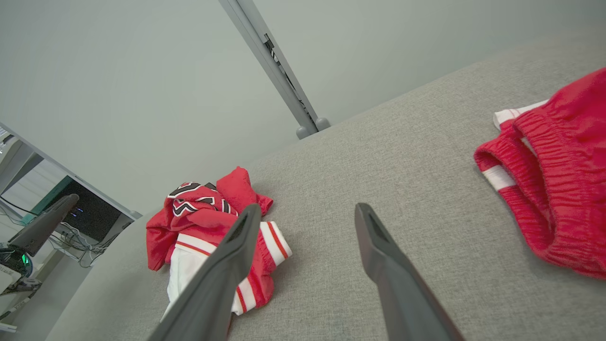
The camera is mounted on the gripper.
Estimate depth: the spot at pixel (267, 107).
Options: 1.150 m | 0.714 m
0.714 m
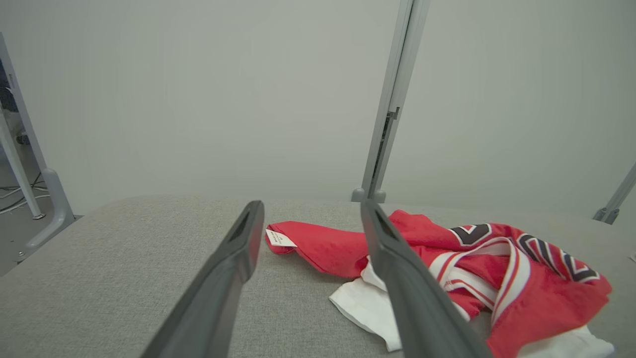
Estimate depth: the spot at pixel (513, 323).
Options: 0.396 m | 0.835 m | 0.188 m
0.188 m
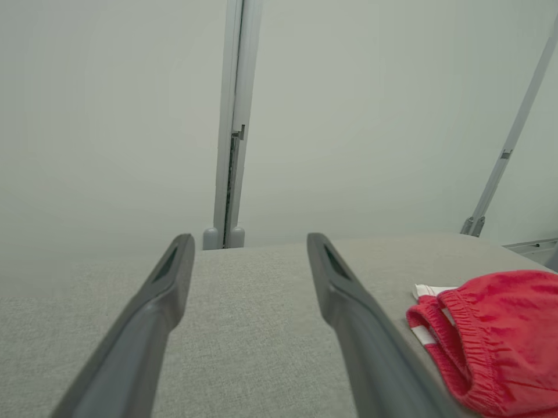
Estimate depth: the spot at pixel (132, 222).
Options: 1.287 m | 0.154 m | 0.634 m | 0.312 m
0.634 m
